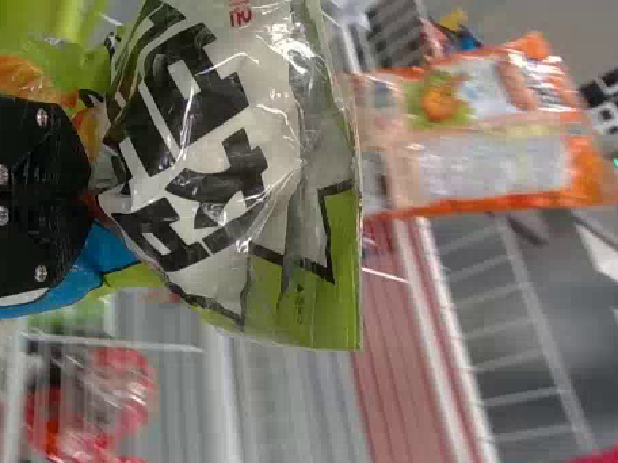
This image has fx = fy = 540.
Between the crumpled bag @ (227,127) and the surface at (521,161), the nearer to the camera turns out to be the crumpled bag @ (227,127).
By my estimate, the surface at (218,11) is 16.4 cm from the camera.
distance from the crumpled bag @ (227,127) to the surface at (203,90) is roughly 1.4 cm
